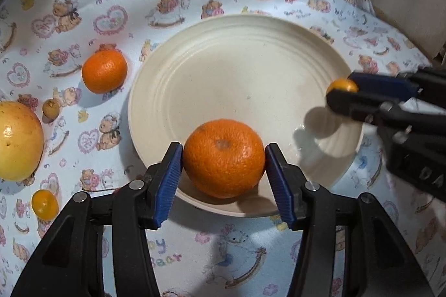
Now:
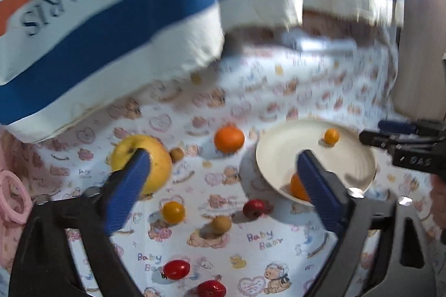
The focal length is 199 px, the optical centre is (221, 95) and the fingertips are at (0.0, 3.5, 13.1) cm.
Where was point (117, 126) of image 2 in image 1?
out of view
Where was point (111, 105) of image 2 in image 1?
out of view
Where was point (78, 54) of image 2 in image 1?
out of view
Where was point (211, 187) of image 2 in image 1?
[84, 156]
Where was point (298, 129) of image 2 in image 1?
[220, 34]
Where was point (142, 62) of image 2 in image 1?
out of view
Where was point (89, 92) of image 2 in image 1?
out of view
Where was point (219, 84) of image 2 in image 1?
out of view
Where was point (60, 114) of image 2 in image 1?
out of view
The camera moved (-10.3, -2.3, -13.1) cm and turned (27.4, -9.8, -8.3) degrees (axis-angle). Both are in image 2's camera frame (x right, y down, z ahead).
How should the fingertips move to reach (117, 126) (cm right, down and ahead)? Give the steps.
Match in image 1: out of view, so can't triangulate
Depth ≈ 27.8 cm
Right of the camera ≈ -16.4 cm
Down from the camera ≈ 4.8 cm
Offset = (right, down, depth) − fingertips = (-16.4, 4.8, 27.8) − (0.0, 3.5, 13.1) = (-16.4, 1.3, 14.7) cm
Between the fingers? no
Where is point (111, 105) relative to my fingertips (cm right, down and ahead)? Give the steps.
Match in image 1: out of view, so can't triangulate
Depth ≈ 26.1 cm
Right of the camera ≈ -16.4 cm
Down from the camera ≈ 1.5 cm
Offset = (right, down, depth) − fingertips = (-16.4, 1.5, 26.1) − (0.0, 3.5, 13.1) = (-16.4, -2.0, 13.0) cm
Between the fingers? no
